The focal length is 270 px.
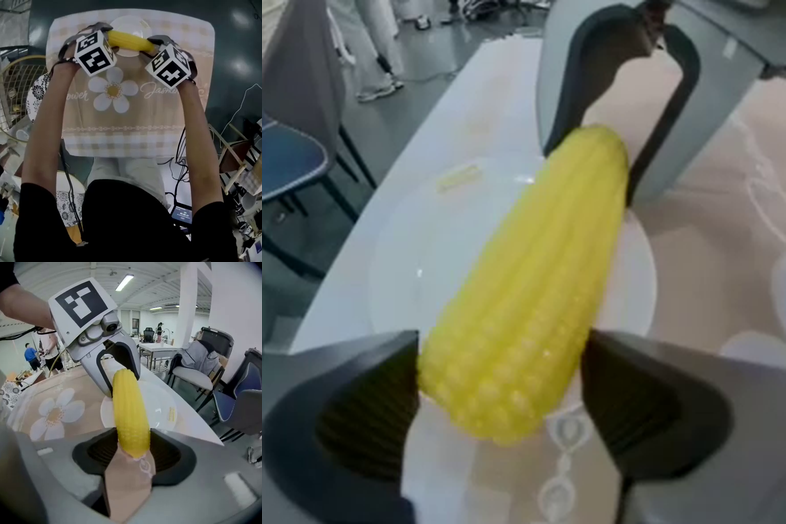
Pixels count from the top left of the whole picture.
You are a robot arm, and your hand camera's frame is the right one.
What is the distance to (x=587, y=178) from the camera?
0.112 metres

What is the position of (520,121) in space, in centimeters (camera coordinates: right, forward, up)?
(-0.1, 22.5, 13.0)

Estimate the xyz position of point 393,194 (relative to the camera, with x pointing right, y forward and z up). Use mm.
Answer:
(-101, 187, 50)

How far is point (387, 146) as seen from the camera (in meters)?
1.327

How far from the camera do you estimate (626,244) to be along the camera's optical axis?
0.157 metres

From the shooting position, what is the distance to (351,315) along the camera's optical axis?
14.6 centimetres

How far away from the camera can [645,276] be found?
14.8 centimetres

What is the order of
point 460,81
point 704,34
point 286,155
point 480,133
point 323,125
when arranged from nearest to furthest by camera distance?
point 704,34, point 480,133, point 460,81, point 323,125, point 286,155

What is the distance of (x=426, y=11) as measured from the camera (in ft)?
8.530

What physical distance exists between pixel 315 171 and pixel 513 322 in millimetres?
726

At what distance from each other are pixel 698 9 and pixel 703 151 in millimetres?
159

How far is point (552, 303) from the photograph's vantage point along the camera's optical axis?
9.1cm

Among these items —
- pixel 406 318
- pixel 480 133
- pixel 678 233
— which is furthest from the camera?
pixel 480 133

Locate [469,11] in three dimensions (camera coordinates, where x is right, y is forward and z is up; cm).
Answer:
(-57.5, 216.1, 283.4)

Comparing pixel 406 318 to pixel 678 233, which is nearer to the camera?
pixel 406 318

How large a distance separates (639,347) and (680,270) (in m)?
0.106

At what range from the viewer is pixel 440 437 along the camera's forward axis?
0.122 metres

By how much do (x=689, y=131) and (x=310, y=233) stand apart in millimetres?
1376

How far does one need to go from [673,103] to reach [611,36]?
54 millimetres

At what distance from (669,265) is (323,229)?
51.54 inches

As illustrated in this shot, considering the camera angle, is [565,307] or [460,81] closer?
[565,307]

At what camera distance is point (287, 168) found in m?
0.551

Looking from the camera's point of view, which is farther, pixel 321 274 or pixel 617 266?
pixel 321 274
